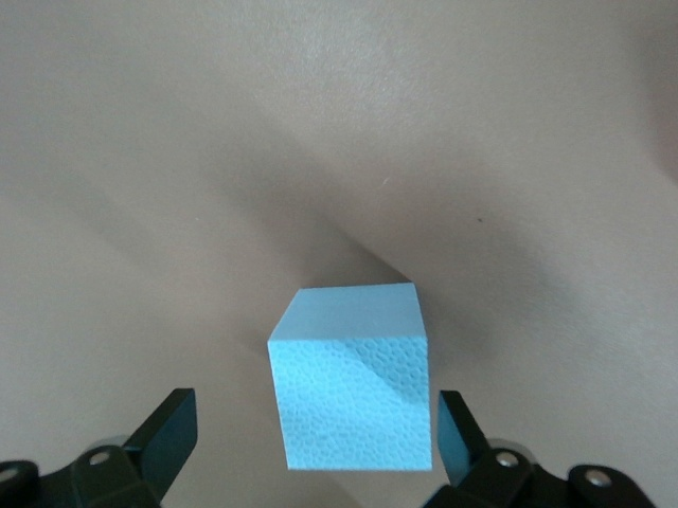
Camera-to-point at (406,192) range, in millimeters? roughly 196mm
Looking at this photo, is the point at (620,280) or the point at (168,339) farther from where the picture was taken? the point at (168,339)
What's the camera's distance to the point at (616,341), in millimeters? roughly 207mm
Checking: how far is the point at (506,450) from my camera right now, in millimeters? roughly 108mm
camera to the point at (395,384) distance pls
(in millimeters) roughly 157mm
I'd like the distance from the camera to the point at (341,460). (in millimeters) roughly 169mm
